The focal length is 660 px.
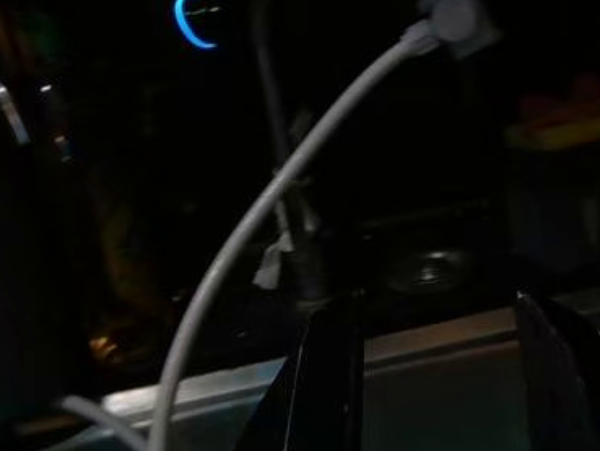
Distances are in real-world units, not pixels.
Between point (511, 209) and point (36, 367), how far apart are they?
1.293 ft

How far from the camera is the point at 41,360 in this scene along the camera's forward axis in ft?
1.654

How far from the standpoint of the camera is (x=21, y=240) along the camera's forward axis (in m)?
0.489

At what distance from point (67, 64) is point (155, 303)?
0.643 feet

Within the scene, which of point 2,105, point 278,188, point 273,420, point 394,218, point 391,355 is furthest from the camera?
point 394,218

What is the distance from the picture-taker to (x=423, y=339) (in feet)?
1.675

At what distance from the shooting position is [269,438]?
0.247ft

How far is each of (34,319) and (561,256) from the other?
0.407 m

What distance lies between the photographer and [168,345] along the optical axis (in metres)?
0.563

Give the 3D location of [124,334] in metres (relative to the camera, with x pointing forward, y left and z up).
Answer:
(0.545, 0.135, -0.085)

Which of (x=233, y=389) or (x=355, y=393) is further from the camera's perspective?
(x=233, y=389)

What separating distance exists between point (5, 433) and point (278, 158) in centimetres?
28.1

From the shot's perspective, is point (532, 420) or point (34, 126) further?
point (34, 126)

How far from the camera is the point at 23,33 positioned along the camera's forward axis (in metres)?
0.520

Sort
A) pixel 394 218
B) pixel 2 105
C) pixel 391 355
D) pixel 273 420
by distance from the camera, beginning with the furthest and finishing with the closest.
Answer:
pixel 394 218, pixel 391 355, pixel 2 105, pixel 273 420

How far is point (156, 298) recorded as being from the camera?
56.5 centimetres

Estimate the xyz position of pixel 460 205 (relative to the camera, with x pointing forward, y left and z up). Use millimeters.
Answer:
(614, -151, 19)

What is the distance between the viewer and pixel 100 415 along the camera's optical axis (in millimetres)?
512

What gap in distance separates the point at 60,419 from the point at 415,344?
26.9 cm

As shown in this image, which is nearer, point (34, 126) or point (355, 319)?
point (355, 319)

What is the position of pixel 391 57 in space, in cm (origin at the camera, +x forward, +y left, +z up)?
(41.3, -5.7, 10.6)

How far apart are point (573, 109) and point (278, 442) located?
50.4 centimetres

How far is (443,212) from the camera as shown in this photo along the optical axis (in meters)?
0.615
